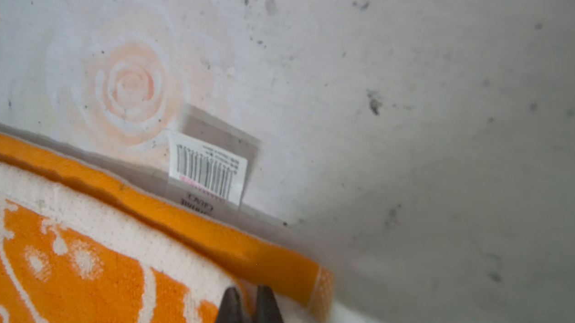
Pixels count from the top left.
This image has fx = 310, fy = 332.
With 12 o'clock as straight ahead, which is closer to the direction of the towel at (x=81, y=277) for a viewer at the camera looking where it looks: 9 o'clock or 3 o'clock?
=> 9 o'clock
Suppose you trimmed away the right half of the picture. Would most of the towel at (x=81, y=277) remain?
=> yes
